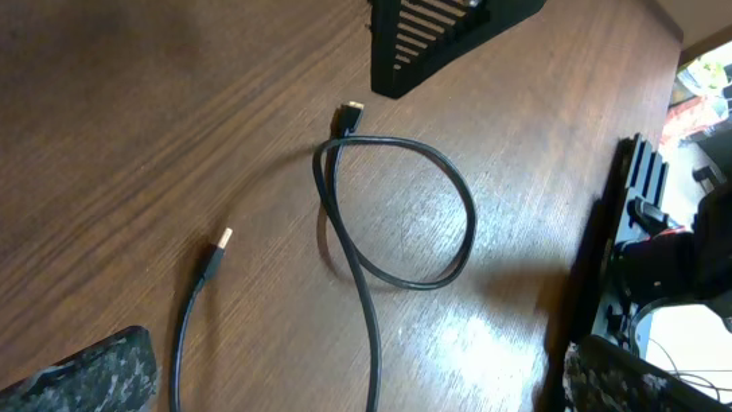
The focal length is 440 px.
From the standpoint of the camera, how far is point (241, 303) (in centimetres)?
27.7

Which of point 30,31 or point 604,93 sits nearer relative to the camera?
point 30,31

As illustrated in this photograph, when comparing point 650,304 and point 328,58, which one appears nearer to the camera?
point 328,58

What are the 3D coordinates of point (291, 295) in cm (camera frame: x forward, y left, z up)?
(29.3, 5.0, -5.9)

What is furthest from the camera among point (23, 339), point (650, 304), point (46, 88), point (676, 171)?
point (676, 171)

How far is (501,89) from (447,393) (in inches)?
11.95

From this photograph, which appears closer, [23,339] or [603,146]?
[23,339]

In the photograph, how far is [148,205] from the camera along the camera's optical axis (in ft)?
0.885

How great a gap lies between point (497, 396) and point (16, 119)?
0.375 metres

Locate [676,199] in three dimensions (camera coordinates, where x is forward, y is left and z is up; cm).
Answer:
(213.9, -154.9, 3.0)

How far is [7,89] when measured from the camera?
0.834ft

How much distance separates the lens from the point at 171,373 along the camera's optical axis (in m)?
0.248

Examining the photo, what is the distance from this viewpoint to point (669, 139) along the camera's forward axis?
7.050 feet

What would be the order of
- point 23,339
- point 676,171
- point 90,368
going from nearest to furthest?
point 90,368
point 23,339
point 676,171

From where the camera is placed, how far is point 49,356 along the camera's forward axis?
22.7cm

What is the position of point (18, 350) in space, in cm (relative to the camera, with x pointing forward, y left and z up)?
(22.3, 17.6, -7.3)

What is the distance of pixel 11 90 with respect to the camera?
255 millimetres

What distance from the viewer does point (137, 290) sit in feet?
0.833

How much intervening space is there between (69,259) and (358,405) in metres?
0.196

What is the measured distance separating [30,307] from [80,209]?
2.25 inches

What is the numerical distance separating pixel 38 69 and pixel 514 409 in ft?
1.341

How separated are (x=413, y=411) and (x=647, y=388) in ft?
0.858

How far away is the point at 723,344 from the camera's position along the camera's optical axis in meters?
1.926
